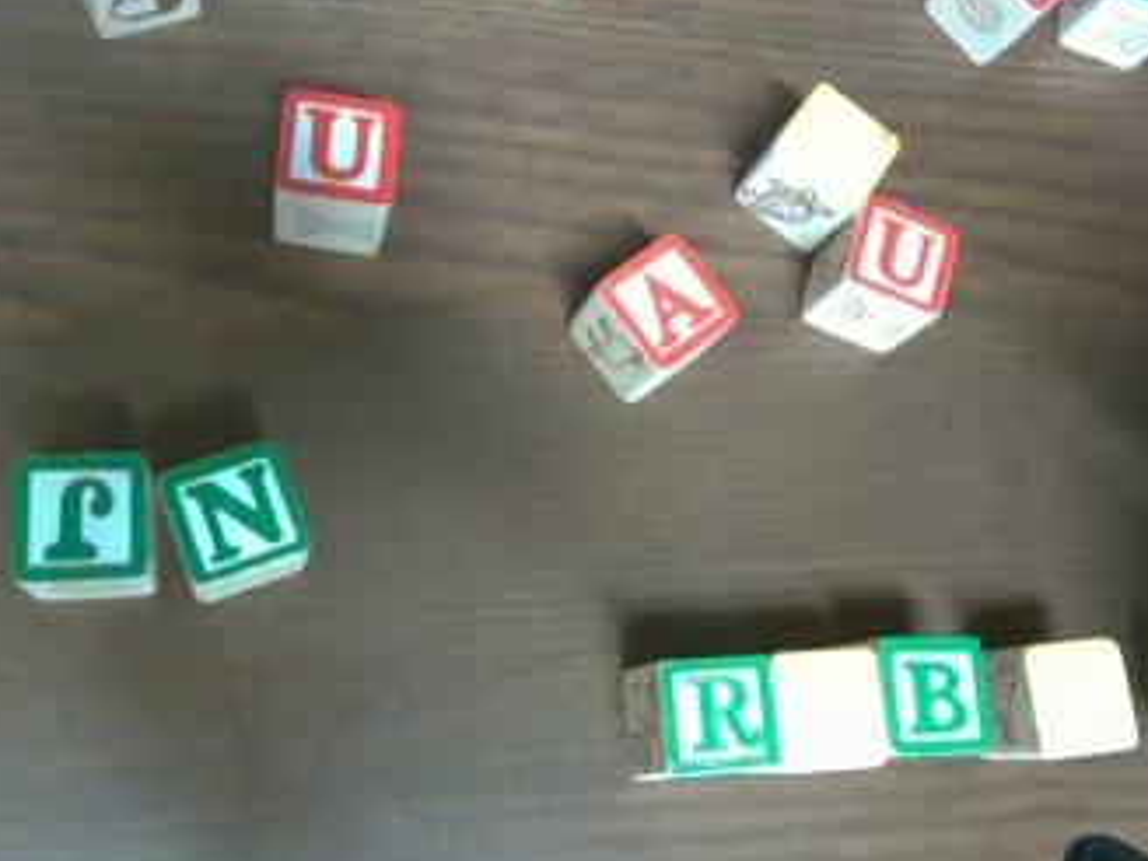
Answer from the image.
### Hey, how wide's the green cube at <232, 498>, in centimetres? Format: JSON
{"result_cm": 2.9}

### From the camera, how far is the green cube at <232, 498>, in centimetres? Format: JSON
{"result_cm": 26.9}

